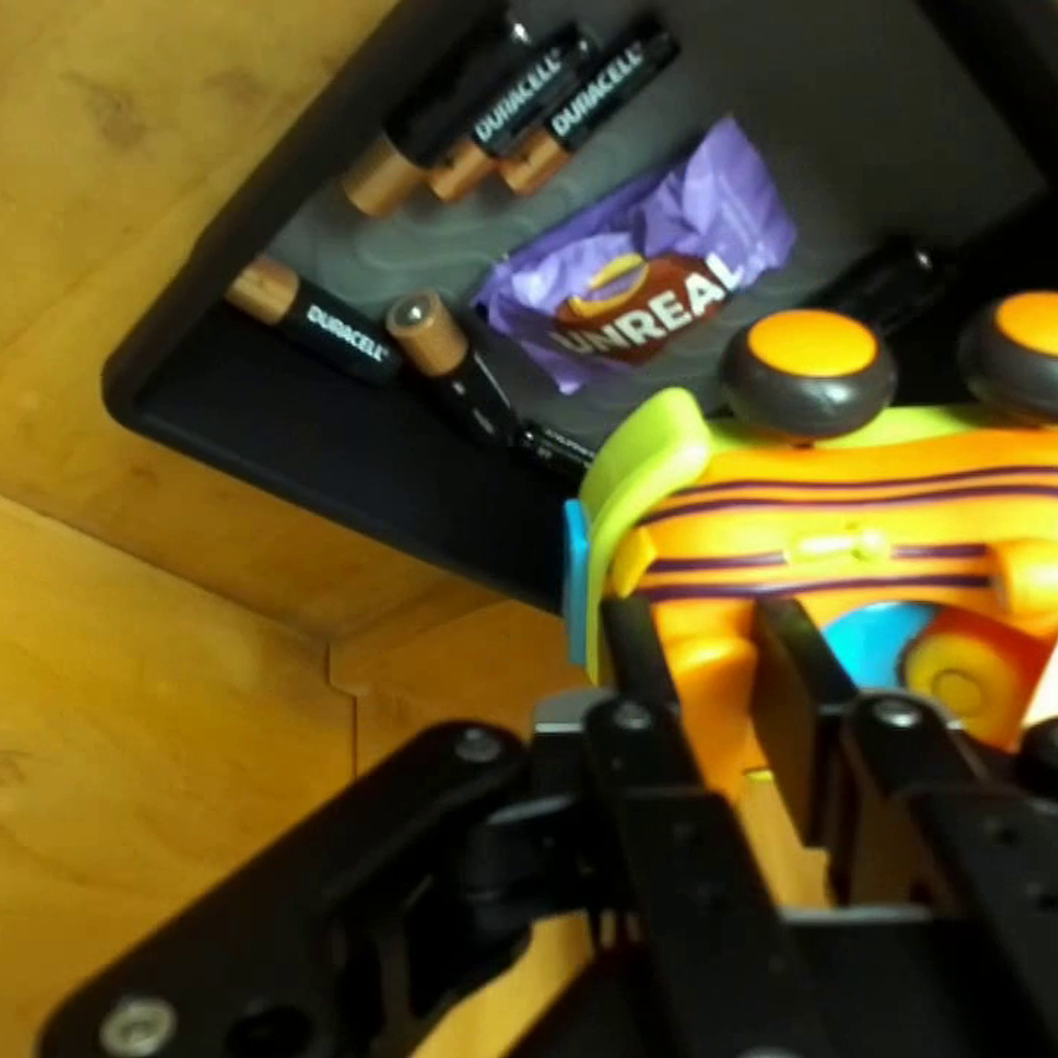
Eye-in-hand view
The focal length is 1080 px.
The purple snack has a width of 3.3 centimetres.
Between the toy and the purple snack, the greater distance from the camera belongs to the purple snack.
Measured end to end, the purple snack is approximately 6.5 centimetres.
